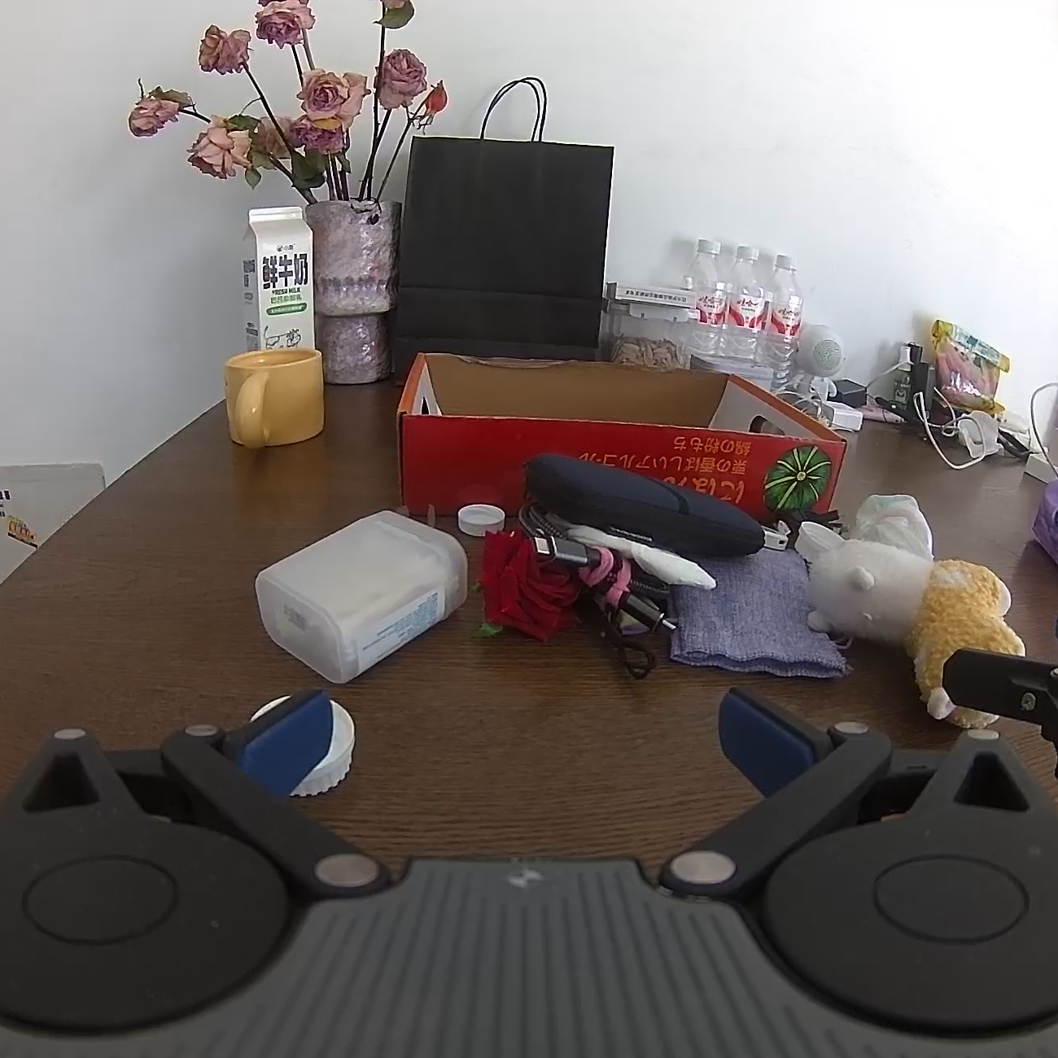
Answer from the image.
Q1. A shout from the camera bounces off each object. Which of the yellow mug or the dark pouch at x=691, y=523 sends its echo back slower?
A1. the yellow mug

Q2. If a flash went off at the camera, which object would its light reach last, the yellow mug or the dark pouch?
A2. the yellow mug

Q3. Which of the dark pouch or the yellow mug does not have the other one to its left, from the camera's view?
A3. the yellow mug

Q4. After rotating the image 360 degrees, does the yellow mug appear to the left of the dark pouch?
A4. yes

